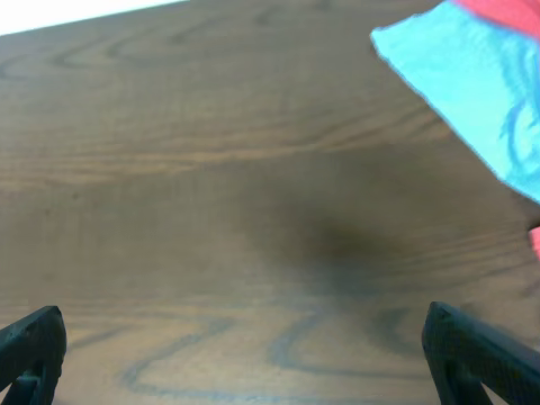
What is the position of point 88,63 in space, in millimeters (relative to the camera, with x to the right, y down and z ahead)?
(-282, -216, 542)

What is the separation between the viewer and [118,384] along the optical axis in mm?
323

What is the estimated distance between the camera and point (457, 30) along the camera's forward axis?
1.603 ft

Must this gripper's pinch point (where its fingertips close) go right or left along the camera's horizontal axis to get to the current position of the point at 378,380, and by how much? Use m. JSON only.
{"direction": "right", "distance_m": 0.097}

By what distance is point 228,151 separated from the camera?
43.5 cm

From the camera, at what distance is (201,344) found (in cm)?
33.4

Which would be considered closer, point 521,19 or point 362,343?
point 362,343

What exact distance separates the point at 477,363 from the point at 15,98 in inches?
25.59

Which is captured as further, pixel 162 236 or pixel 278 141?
pixel 278 141

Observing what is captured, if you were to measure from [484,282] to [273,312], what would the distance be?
0.621 ft

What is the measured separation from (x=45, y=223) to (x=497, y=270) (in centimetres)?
47.7

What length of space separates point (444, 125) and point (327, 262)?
0.21m

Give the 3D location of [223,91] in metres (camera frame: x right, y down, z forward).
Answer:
(-0.063, -0.148, 0.483)

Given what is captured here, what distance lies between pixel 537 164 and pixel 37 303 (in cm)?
53.0

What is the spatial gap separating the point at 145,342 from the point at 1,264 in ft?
0.67

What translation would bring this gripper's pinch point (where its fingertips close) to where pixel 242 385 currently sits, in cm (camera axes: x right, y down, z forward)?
(-1.7, 12.4, 22.1)

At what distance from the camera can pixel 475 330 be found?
0.08m

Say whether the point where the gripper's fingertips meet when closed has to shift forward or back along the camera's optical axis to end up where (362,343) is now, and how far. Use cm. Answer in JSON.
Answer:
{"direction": "forward", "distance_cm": 23.0}

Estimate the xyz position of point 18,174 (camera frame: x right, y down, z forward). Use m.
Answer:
(-0.330, -0.036, 0.451)

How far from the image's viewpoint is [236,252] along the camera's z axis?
374mm

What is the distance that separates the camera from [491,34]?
18.79 inches

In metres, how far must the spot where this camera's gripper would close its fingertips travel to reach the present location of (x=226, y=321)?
0.26

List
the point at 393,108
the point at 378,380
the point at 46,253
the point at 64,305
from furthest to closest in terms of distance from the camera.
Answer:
the point at 393,108 > the point at 46,253 > the point at 64,305 > the point at 378,380

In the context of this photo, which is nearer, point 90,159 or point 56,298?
point 56,298

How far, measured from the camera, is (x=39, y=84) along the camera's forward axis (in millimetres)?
531

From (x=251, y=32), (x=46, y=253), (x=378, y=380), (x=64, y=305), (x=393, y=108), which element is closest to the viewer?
(x=378, y=380)

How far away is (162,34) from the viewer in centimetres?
55.6
